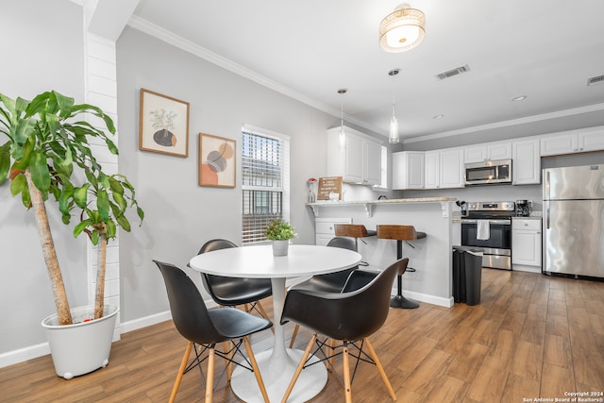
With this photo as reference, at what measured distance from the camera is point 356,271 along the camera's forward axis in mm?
1955

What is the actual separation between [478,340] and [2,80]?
4.06 m

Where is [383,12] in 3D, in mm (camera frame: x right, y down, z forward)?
(704, -1628, 2438)

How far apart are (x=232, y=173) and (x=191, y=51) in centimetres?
134

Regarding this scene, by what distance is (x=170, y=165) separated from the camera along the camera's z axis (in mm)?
2793

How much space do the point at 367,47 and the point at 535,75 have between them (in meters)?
2.38

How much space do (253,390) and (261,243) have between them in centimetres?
218

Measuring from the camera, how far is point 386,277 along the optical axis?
4.48ft

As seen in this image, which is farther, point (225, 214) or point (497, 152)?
point (497, 152)

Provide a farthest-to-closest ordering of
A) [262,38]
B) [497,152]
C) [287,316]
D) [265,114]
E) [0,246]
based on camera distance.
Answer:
[497,152]
[265,114]
[262,38]
[0,246]
[287,316]

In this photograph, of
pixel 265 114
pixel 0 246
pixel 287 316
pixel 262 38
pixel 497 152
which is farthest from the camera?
pixel 497 152

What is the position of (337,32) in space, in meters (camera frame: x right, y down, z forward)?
(0.34, -1.64, 2.74)

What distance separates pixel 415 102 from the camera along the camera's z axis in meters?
4.54

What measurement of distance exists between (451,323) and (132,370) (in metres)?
2.68

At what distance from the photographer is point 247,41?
9.54 feet

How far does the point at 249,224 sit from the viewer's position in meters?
3.67

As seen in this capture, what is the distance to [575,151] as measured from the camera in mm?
4629

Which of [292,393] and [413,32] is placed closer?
[292,393]

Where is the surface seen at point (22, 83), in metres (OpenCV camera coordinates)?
(-2.00, -0.84, 2.02)

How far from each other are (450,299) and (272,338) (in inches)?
80.6

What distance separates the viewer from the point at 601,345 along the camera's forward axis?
2.21m

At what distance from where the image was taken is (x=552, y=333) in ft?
7.98

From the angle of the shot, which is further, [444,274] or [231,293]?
[444,274]
